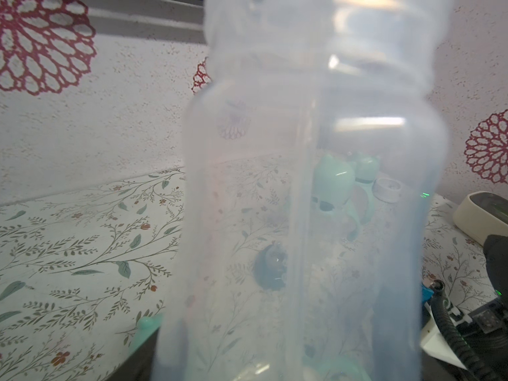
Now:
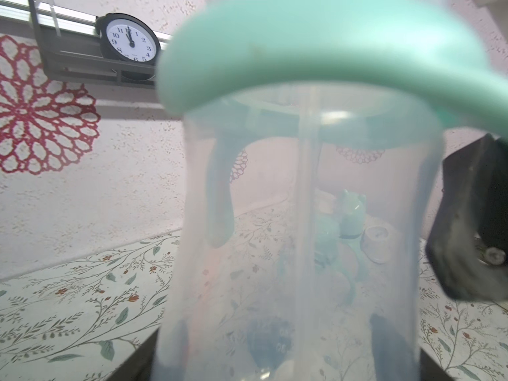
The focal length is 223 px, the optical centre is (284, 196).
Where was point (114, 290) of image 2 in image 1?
[126, 218]
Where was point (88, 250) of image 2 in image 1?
[98, 179]
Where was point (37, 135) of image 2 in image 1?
[29, 48]
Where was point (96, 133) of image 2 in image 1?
[93, 50]
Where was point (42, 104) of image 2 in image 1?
[28, 9]
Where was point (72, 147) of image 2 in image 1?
[69, 67]
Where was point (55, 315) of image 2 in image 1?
[73, 235]
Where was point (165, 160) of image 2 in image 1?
[170, 89]
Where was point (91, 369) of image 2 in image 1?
[110, 284]
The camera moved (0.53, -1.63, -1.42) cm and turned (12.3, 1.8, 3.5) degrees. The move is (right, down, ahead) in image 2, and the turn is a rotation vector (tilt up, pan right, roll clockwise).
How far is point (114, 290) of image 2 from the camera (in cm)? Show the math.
Match in image 1: (126, 218)
Lens distortion: small, but non-square pixels can throw off triangulation
Depth by eye ≈ 40.8 cm
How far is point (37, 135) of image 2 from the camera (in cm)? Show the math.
Match in image 1: (29, 48)
Lens distortion: small, but non-square pixels can throw off triangulation
Depth by eye ≈ 40.0 cm
